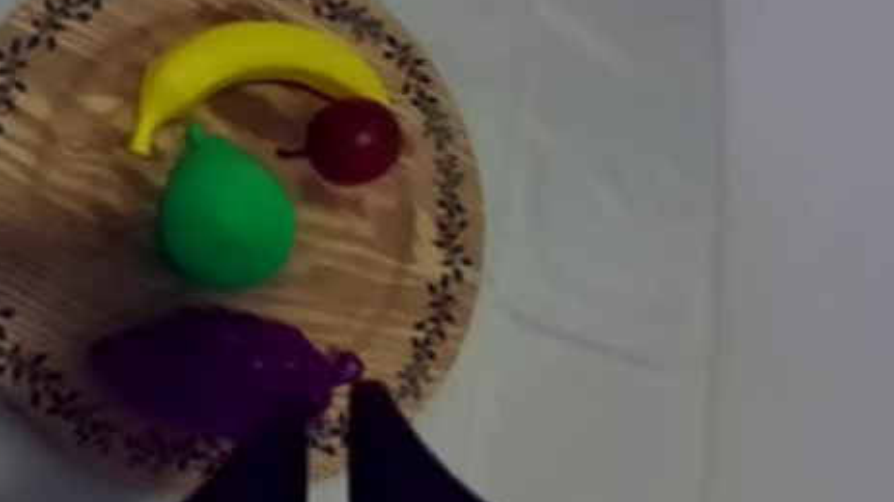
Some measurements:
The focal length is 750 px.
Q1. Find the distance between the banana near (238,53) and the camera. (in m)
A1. Estimated at 0.371 m.

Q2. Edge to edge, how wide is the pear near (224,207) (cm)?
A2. About 6.4 cm.

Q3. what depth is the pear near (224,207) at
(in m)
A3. Depth: 0.337 m.

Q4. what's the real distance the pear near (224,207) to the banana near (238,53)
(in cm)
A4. ~8.7 cm

